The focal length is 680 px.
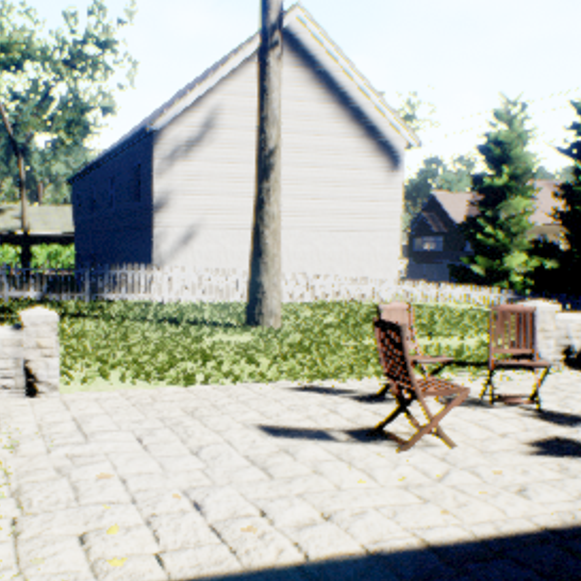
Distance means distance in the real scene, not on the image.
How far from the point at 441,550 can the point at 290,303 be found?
19789 mm

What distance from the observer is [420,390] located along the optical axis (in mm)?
6131

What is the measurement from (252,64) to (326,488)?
22.7 metres

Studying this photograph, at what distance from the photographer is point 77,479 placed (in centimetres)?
486

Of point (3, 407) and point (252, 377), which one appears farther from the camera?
point (252, 377)

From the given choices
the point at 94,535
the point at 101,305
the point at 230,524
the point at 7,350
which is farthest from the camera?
the point at 101,305

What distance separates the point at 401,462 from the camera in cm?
575

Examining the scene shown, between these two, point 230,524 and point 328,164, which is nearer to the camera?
point 230,524

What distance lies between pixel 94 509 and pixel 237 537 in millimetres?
1027

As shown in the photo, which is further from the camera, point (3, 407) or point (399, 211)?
point (399, 211)

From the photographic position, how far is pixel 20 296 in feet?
70.4

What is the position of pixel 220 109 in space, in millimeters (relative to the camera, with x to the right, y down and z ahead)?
(-2662, -6345, 25174)

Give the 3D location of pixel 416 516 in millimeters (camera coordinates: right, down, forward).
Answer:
(819, 1518, 4563)

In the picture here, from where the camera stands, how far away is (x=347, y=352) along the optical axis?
12316 mm

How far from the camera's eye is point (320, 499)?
4.77 metres

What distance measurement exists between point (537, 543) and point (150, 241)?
21927 mm

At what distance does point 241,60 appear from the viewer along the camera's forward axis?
24877 mm

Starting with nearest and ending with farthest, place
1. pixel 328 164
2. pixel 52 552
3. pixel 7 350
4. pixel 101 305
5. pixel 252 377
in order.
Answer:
pixel 52 552 < pixel 7 350 < pixel 252 377 < pixel 101 305 < pixel 328 164

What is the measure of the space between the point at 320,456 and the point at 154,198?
64.7 ft

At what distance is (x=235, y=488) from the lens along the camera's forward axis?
16.0ft

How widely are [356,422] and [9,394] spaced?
3.94m

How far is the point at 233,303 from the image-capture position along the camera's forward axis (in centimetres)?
2271

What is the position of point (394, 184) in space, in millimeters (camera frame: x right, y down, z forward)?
(3908, -4041, 28551)
